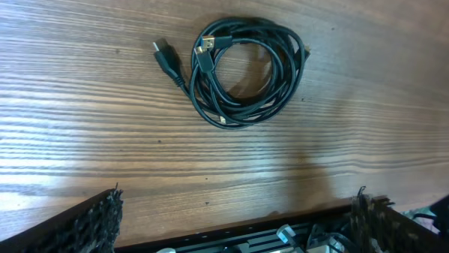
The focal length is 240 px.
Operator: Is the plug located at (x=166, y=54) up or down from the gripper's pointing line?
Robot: up
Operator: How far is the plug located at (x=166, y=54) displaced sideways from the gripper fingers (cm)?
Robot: left 7.5
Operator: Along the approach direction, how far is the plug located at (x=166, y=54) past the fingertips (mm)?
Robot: 177
